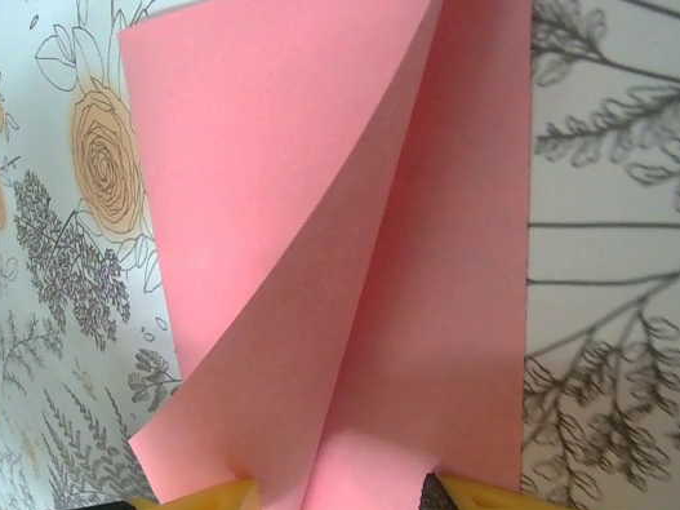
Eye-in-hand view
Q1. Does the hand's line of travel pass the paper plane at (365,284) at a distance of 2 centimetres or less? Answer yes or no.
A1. No

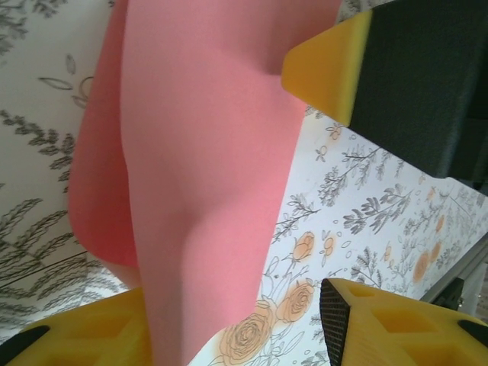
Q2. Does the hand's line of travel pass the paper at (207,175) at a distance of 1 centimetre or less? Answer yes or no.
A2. No

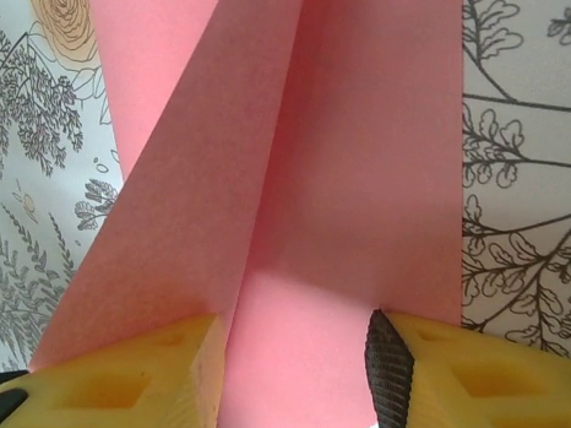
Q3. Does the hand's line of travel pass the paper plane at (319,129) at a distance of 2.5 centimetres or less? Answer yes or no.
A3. No

